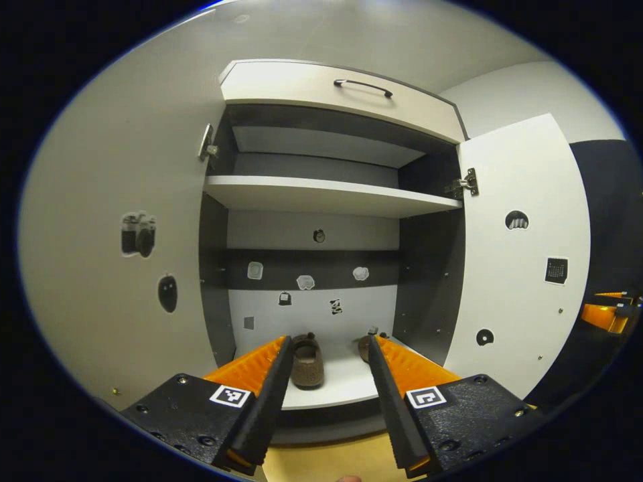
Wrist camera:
Who's closer to the camera, the point at [439, 341] or the point at [403, 362]?
The point at [403, 362] sits closer.

Estimate the distance from the camera to the point at [461, 149].
Around 13.6 inches.

Give me the depth of the point at [380, 272].
Its depth is about 23.2 inches.

Distance of the point at [471, 302] relative to the point at [264, 235]?
That's roughly 19.5 inches.

Can you tell if the point at [471, 302] is closer to the camera than the point at [264, 235]? Yes or no?
Yes

